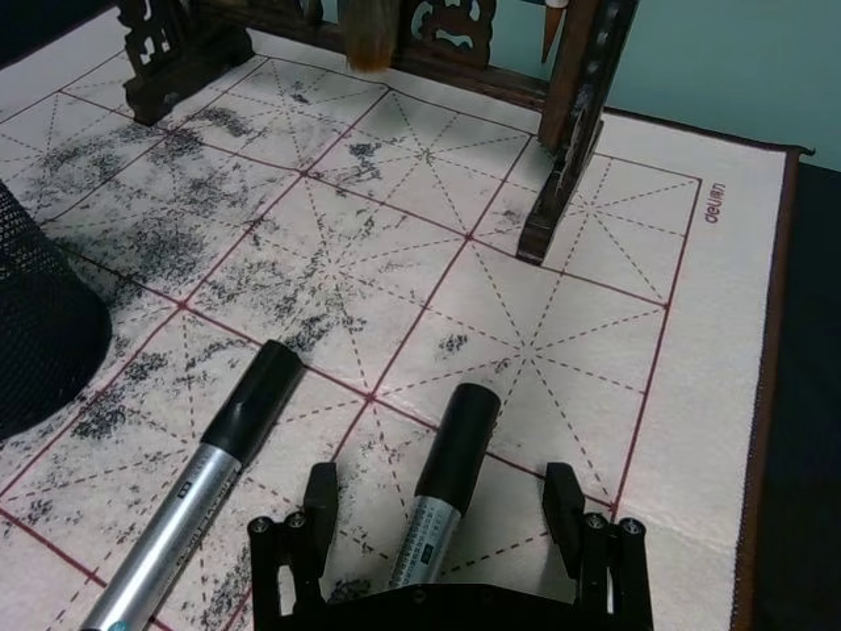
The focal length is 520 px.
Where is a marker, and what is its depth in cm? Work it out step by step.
Position in the image: (241, 426)
Edge pixels: (175, 482), (217, 509)
Size in pixels = √((217 - 175)² + (509 - 482)²) = 50 px
Physical size ≈ 1.7 cm
Distance = focal length · physical size / size in pixels = 520 · 1.7 / 50 = 17.7 cm
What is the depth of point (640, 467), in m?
0.191
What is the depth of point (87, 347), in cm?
21.2
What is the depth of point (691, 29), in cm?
28.8
